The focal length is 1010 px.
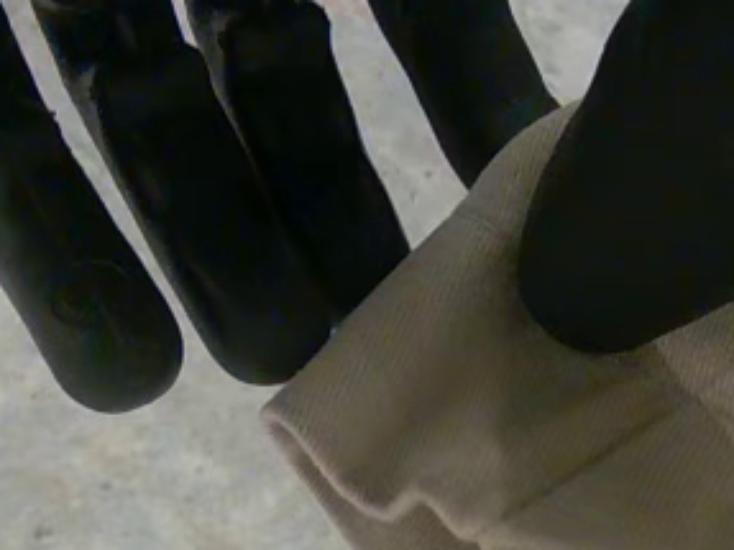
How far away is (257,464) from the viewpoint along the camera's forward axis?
1.562 ft

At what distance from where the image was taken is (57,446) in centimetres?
45.5

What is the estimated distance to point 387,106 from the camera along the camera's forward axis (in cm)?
56.4

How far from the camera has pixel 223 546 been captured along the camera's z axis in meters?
0.46

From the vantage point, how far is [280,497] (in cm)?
47.3
